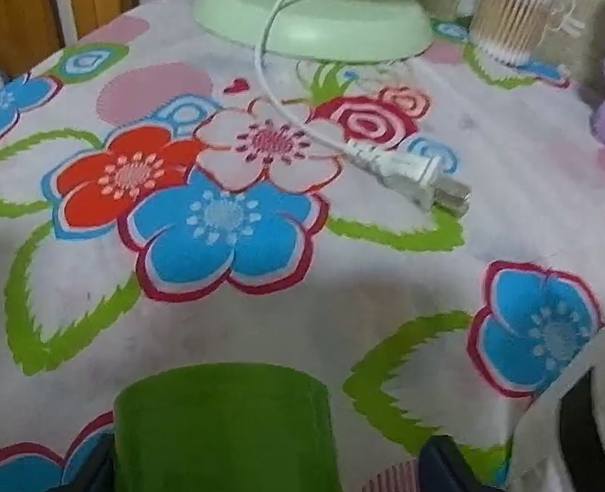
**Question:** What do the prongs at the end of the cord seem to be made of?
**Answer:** They seem to be made of metal.

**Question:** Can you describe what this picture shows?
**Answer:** A table with a bright flowered cover holds a pale green base, an unplugged white cord, a container of cotton swabs, and a green rounded object near the camera.

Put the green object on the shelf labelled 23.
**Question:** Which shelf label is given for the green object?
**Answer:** Shelf 23.

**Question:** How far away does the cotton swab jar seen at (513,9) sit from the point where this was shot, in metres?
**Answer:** 0.289 metres

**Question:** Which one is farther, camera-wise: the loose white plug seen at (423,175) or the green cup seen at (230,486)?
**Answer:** the loose white plug

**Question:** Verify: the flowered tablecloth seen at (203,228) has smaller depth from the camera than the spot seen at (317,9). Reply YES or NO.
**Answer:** YES

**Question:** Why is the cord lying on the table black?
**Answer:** It's white, not black.

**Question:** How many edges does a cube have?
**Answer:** A cube has twelve edges.

